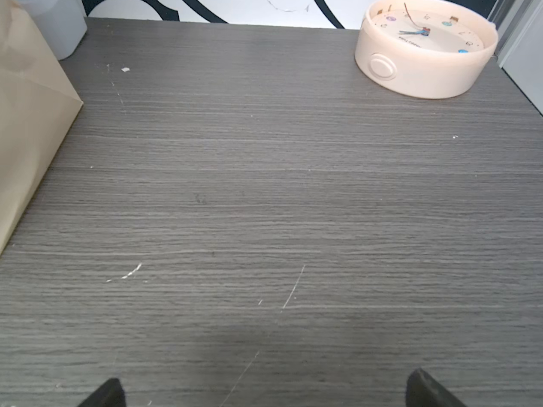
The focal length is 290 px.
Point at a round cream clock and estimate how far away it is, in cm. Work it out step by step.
Pixel: (427, 43)
Edges: (361, 28), (484, 65)
Apparent size = √((484 - 361)² + (65 - 28)²) = 128 px
Physical size ≈ 11.6 cm
Distance = focal length · physical size / apparent size = 290 · 11.6 / 128 = 26.3 cm
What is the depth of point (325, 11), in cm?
37.4
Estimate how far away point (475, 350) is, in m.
0.146
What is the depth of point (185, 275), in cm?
16.4
